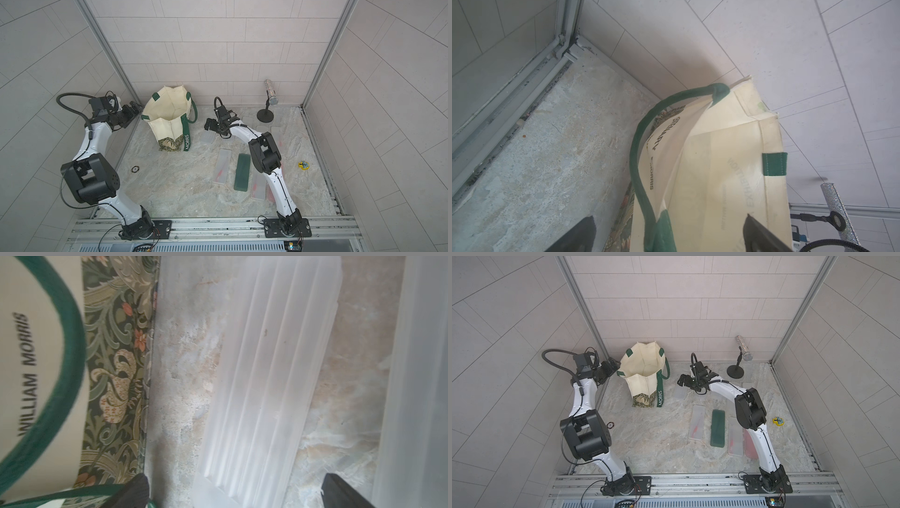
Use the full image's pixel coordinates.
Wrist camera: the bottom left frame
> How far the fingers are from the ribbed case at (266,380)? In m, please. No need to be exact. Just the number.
0.08
